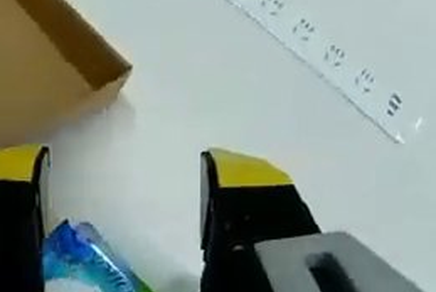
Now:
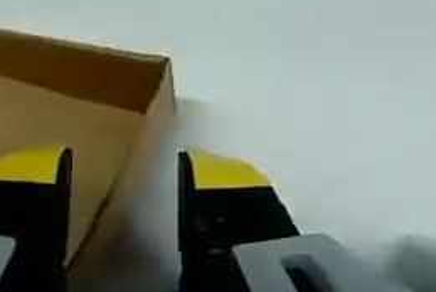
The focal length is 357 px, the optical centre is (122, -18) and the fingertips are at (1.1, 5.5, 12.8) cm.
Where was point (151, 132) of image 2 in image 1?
[86, 106]
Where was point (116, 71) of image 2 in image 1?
[95, 52]
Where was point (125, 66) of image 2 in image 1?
[102, 53]
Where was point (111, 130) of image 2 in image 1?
[64, 87]
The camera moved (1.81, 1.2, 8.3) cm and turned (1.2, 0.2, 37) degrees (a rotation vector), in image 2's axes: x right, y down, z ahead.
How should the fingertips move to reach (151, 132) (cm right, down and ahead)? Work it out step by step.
Match in image 1: (86, 106)
Lens distortion: too large to triangulate
Depth by eye ≈ 15.9 cm
Right of the camera ≈ 1.4 cm
Down from the camera ≈ 7.1 cm
From the fingertips = (right, down, depth) - fingertips = (1.4, 7.1, 15.9) - (1.1, 5.5, 12.8) = (0.3, 1.6, 3.1) cm
Between the fingers? no
